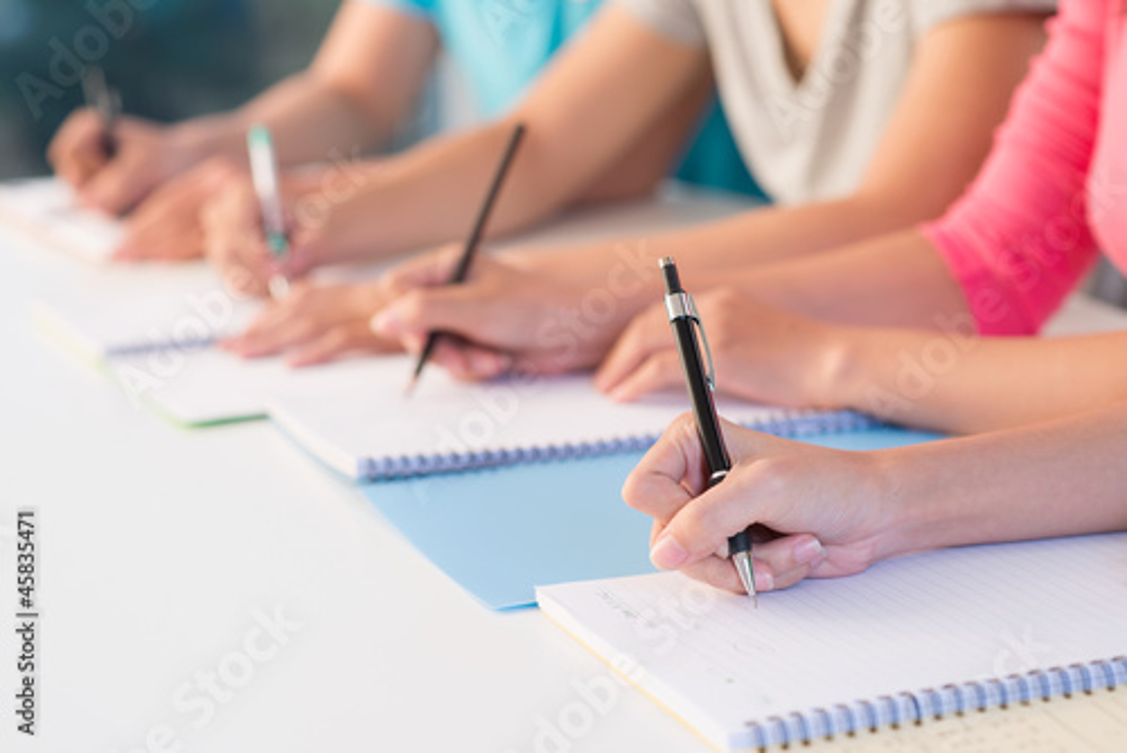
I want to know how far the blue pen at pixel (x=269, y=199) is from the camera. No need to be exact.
approximately 150 cm
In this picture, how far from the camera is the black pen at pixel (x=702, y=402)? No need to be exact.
approximately 90 cm
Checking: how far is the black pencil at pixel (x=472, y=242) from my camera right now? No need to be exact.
approximately 122 cm
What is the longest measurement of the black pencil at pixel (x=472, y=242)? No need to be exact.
approximately 16 cm
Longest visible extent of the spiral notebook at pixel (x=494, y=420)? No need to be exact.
approximately 29 cm
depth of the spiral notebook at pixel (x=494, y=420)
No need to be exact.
approximately 112 cm
